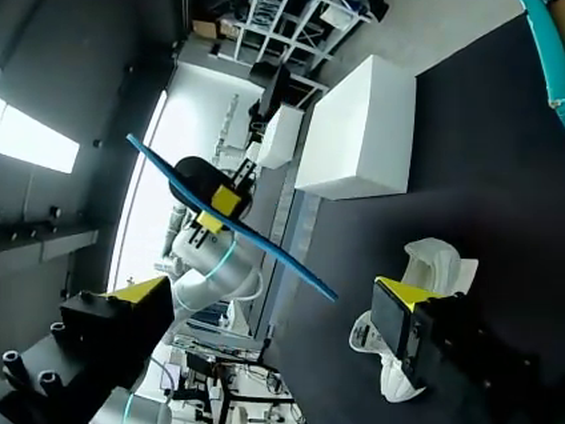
Operator: In three-dimensional space, how far apart are the surface at (237, 86) and the shoe at pixel (435, 260) (cm)? Roughly is fine. Just the number.
Robot: 497
Operator: Taking the surface at (69, 160) as the closer one, how much farther is the surface at (257, 15) (cm)? Roughly is fine. Just the number.
Robot: 121
Operator: What's the z-distance of the shoe at pixel (435, 260) from the camera (cm)? Roughly is fine. Just the number.
Robot: 35
Operator: What is the depth value of the surface at (456, 122) (cm)? Roughly is fine. Just the number.
Robot: 46
Operator: Pick the farther one: the surface at (237, 86) or the surface at (271, 175).
Robot: surface at (237, 86)
